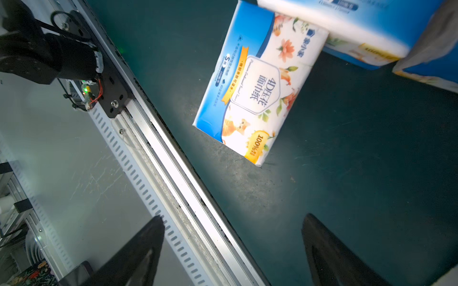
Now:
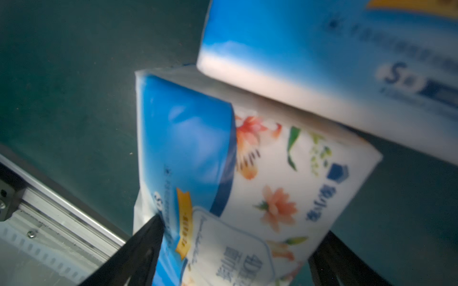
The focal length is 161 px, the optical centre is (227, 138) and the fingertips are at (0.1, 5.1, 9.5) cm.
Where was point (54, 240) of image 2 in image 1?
[131, 139]
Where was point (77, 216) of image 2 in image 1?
[152, 123]
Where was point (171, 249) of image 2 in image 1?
[220, 98]
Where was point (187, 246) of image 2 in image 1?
[234, 87]
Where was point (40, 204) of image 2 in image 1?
[134, 111]
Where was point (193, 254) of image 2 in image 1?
[238, 90]
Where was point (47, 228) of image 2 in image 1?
[130, 130]
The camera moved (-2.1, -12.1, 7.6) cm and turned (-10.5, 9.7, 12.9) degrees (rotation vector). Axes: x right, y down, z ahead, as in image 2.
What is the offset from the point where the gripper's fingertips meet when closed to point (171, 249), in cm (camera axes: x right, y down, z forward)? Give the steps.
In image 1: (220, 98)
Lens distortion: small
Corrected for the turn = (220, 98) rotated by (10.5, -9.7, -12.9) degrees = (178, 69)
Shift in y = 69 − 249 = -180 px
Pixels from centre = 69 − 138 = -69 px
Depth = (focal length × move down − pixels from centre × move ahead) ÷ shift = (161 × (-12.1) − (-69) × 7.6) ÷ (-180) = (-1948.1 − (-524.4)) ÷ (-180) = -1423.7 ÷ (-180) = 7.9 cm
Right of the camera ≈ -2.8 cm
Down from the camera ≈ 5.1 cm
Offset = (right, down, depth) − fingertips = (-2.8, 5.1, 7.9) − (0.1, 5.1, 9.5) = (-2.9, 0.0, -1.6) cm
Between the fingers? maybe
